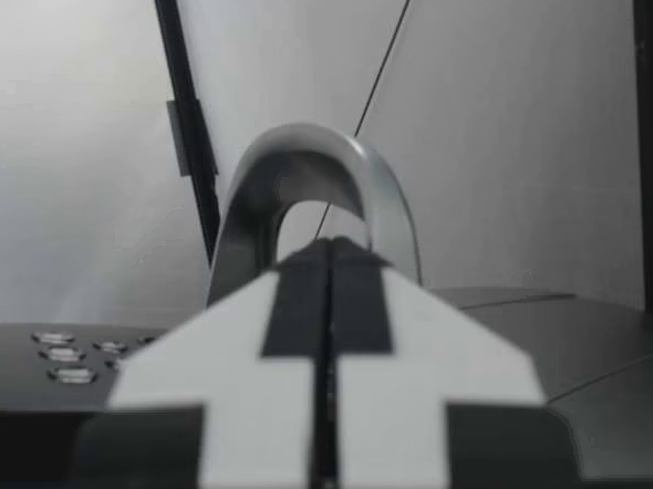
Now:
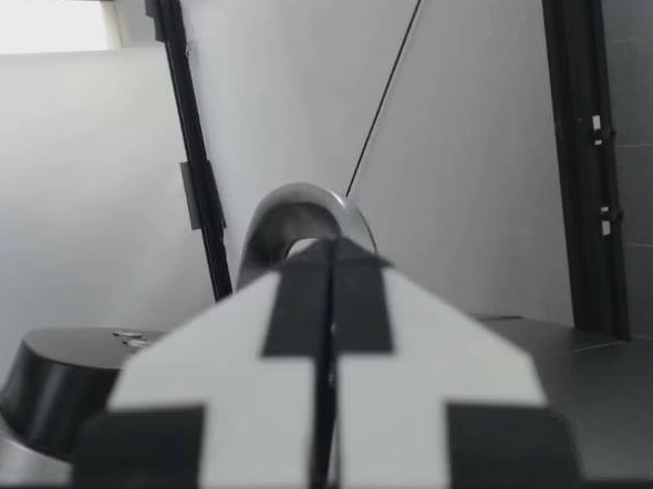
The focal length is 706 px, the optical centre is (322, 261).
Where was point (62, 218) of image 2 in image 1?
[35, 163]
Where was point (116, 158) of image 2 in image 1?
[94, 96]
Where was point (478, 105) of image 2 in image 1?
[525, 26]
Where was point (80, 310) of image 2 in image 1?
[58, 265]
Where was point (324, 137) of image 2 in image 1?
[330, 70]
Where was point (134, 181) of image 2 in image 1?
[115, 122]
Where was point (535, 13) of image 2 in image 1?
out of view
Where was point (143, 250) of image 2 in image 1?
[126, 199]
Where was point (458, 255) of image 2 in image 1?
[492, 212]
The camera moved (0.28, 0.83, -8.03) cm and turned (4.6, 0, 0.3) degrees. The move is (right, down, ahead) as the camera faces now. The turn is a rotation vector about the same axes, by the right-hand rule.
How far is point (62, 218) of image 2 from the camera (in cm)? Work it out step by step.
Match in image 1: (35, 163)
Lens distortion: small
Corrected for the turn = (35, 163) rotated by (-4.6, 0, -0.3) degrees = (37, 222)
Disparity in x = 37 - 62 = -25 px
Pixels from centre = 37 - 322 = -285 px
Depth = (focal length * move right - pixels from centre * move ahead) / disparity = (706 * 0.28 - (-285) * (-8.03)) / (-25) = (197.68 - 2288.55) / (-25) = -2090.87 / (-25) = 83.6 cm
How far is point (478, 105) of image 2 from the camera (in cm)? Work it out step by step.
Match in image 1: (525, 26)
Lens distortion: small
Corrected for the turn = (525, 26) rotated by (-4.6, 0, -0.3) degrees = (519, 86)
Disparity in x = 519 - 478 = 41 px
Pixels from centre = 519 - 322 = 197 px
Depth = (focal length * move right - pixels from centre * move ahead) / disparity = (706 * 0.28 - 197 * (-8.03)) / 41 = (197.68 - (-1581.91)) / 41 = 1779.59 / 41 = 43.4 cm
